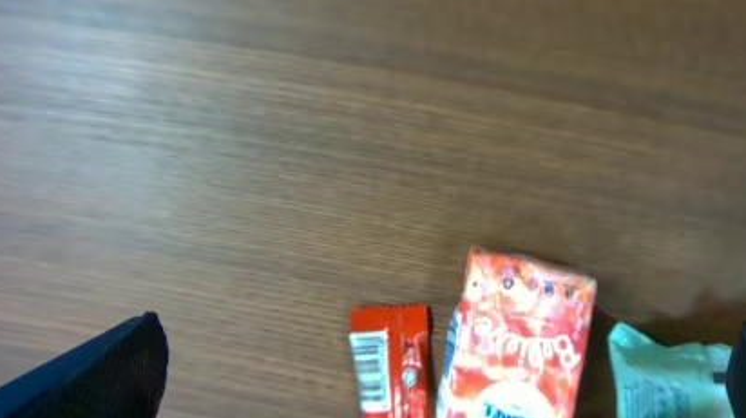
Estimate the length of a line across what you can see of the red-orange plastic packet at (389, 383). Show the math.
Actual size ≈ 3.0 cm
Edges: (359, 384), (428, 383)
Size in pixels = √((428 - 359)² + (384 - 383)²) = 69 px
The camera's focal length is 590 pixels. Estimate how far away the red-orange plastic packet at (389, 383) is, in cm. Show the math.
Distance = focal length · actual size / size in pixels = 590 · 3.0 / 69 = 25.7 cm
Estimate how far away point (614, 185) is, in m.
0.27
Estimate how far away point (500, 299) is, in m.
0.24
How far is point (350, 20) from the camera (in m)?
0.28
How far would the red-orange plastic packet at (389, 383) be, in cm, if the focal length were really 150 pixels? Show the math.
Distance = focal length · actual size / size in pixels = 150 · 3.0 / 69 = 6.5 cm
